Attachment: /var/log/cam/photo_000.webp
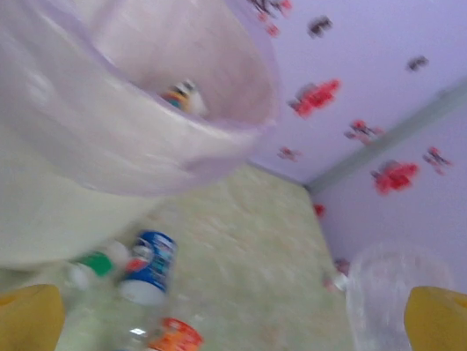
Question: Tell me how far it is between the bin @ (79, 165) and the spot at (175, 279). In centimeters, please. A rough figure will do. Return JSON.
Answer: {"answer_cm": 33}

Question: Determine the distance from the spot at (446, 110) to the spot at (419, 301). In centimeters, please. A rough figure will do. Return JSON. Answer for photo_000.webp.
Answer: {"answer_cm": 90}

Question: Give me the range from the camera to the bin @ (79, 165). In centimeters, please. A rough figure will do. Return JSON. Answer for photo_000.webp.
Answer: {"answer_cm": 23}

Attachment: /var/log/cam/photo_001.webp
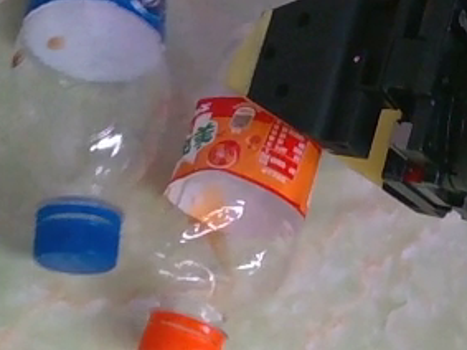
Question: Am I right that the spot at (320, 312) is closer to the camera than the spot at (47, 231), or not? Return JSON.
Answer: {"answer": false}

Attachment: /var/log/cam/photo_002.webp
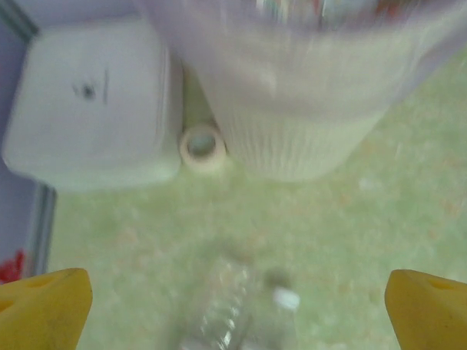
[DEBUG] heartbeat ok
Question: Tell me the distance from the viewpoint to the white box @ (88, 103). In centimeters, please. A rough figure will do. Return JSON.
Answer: {"answer_cm": 42}

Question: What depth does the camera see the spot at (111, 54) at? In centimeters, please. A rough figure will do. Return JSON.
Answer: {"answer_cm": 45}

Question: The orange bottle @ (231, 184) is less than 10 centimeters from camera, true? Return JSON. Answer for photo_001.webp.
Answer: {"answer": false}

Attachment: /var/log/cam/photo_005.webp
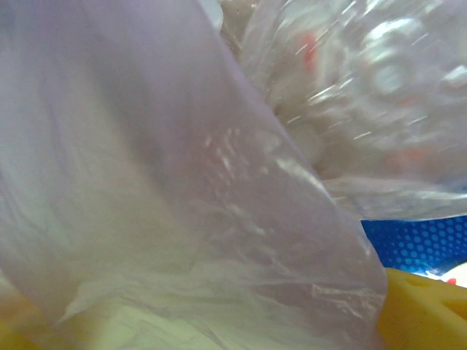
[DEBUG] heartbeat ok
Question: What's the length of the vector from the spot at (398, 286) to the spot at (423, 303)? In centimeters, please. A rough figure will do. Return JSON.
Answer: {"answer_cm": 1}

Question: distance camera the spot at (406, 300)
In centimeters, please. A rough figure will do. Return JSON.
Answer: {"answer_cm": 7}

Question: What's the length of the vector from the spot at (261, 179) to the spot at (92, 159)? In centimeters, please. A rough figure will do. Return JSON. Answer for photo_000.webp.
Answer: {"answer_cm": 65}

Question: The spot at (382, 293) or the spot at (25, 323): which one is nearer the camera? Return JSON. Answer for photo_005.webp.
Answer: {"answer": "spot at (25, 323)"}

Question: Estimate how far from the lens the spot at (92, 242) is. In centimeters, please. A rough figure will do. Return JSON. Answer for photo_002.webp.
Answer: {"answer_cm": 44}

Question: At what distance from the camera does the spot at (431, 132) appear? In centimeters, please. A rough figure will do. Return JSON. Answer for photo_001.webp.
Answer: {"answer_cm": 21}

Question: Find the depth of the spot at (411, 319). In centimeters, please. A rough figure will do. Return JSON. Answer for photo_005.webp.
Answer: {"answer_cm": 7}

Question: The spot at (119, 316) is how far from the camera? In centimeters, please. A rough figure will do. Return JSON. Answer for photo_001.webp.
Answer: {"answer_cm": 27}

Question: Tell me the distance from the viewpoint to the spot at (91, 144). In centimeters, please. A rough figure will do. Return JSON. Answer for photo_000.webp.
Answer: {"answer_cm": 21}

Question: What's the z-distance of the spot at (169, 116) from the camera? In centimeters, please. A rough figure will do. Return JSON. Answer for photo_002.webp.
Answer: {"answer_cm": 42}

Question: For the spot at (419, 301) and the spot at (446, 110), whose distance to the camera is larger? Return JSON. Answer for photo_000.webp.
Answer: {"answer": "spot at (446, 110)"}

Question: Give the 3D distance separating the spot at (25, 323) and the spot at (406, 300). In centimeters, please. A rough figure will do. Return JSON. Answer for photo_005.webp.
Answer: {"answer_cm": 9}

